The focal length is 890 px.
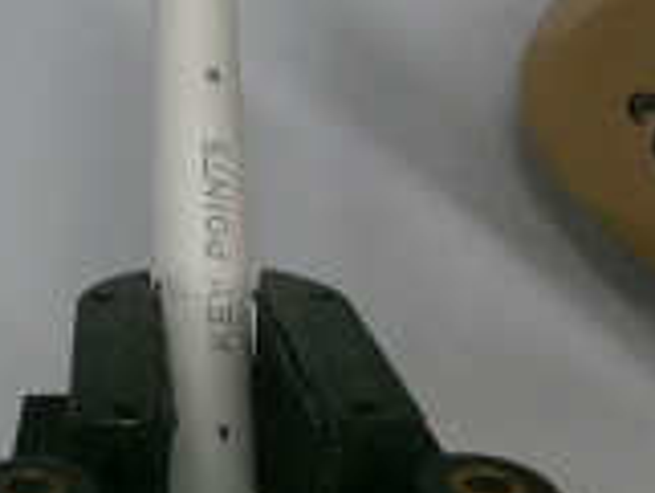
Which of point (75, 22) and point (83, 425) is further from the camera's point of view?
point (75, 22)

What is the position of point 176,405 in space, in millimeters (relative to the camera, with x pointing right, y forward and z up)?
(-15, 88, -16)

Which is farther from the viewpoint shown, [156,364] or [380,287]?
[380,287]

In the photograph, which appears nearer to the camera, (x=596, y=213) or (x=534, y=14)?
(x=596, y=213)

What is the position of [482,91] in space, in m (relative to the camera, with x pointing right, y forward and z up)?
(0.028, 0.177, 0.029)

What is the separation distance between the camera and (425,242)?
16.3 cm

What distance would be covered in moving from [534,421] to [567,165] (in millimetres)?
42

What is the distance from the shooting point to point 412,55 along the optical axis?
7.08 inches

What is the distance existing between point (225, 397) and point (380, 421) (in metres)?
0.020

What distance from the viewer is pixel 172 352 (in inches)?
3.54

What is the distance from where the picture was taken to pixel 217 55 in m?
0.099

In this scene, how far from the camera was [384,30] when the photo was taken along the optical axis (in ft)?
0.596

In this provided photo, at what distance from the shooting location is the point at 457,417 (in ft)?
0.492

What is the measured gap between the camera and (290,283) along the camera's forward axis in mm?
98

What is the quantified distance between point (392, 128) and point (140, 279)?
8.7 centimetres

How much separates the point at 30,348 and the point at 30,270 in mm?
15

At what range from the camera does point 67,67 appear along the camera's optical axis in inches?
6.74

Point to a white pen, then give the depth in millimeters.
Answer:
(193, 107), 96 millimeters
